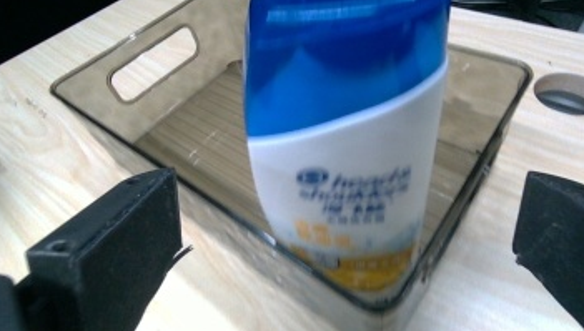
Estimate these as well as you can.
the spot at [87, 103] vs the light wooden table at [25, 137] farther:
the light wooden table at [25, 137]
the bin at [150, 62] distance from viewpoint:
39.4 cm
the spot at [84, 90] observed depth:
26.4 cm
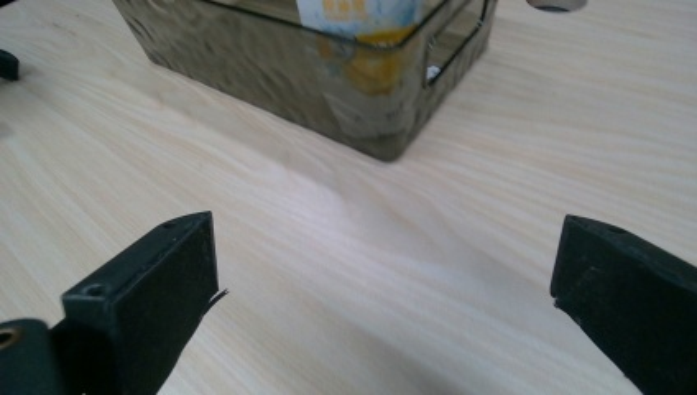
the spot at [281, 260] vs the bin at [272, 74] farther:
the bin at [272, 74]
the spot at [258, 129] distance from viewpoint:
25.1 cm
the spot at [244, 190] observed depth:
21.9 cm
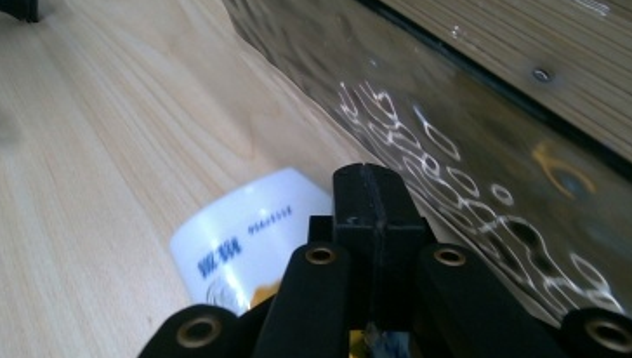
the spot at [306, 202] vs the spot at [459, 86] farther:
the spot at [306, 202]
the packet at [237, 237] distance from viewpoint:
11.0 cm
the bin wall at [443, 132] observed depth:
9.7 cm
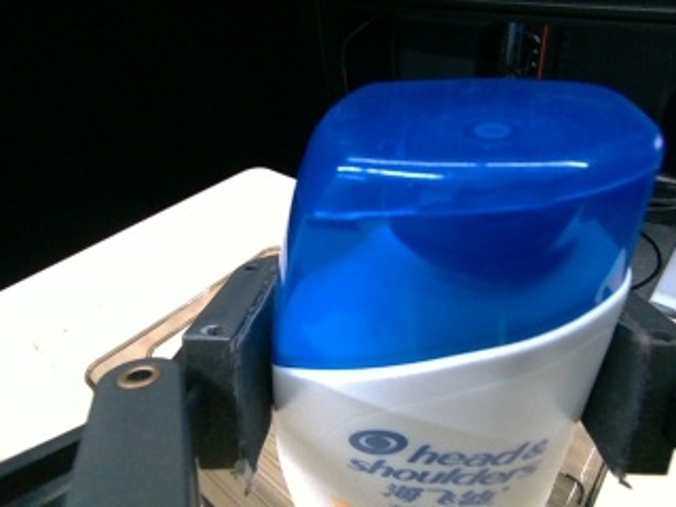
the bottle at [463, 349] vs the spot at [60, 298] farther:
the spot at [60, 298]
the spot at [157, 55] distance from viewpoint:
94.1 cm
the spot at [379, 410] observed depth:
6.7 cm
